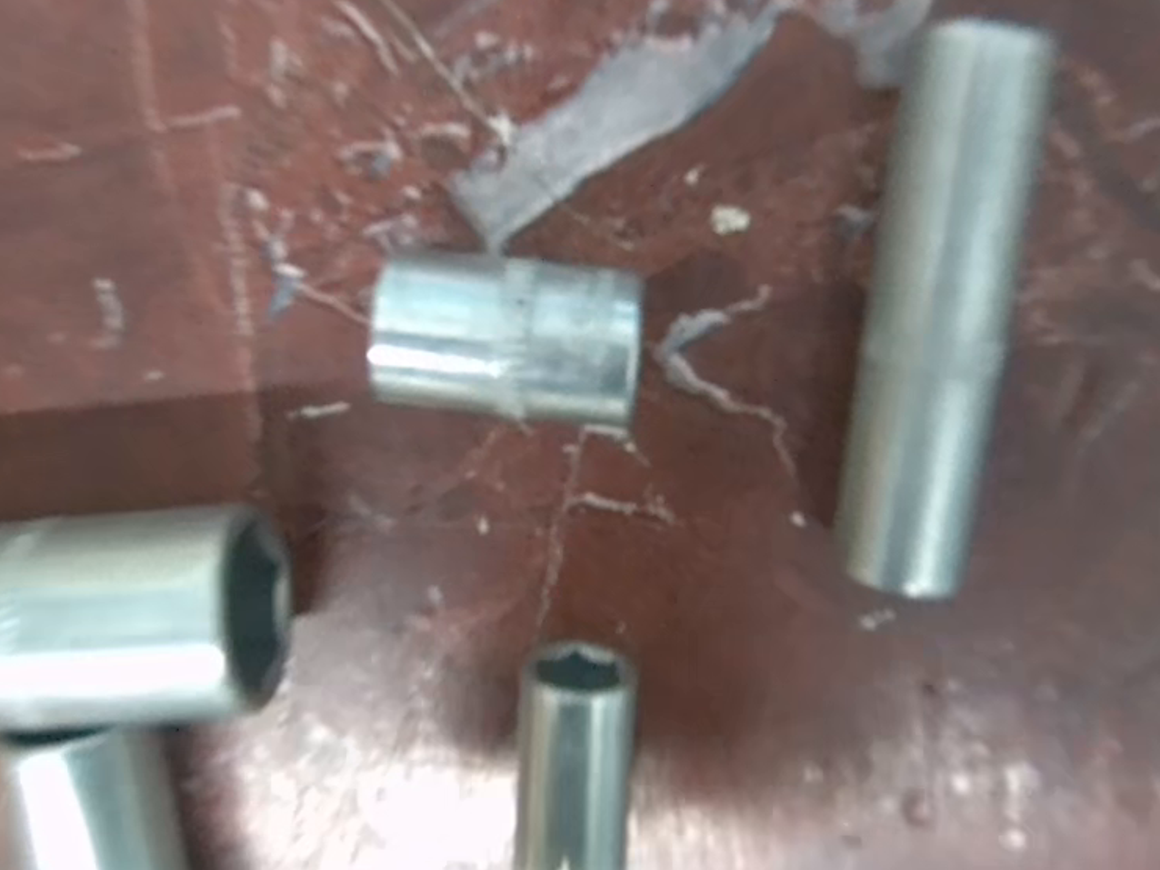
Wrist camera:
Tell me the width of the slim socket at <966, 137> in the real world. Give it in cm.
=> 1.2 cm
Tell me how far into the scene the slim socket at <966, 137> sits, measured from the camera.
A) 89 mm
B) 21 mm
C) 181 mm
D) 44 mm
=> A)
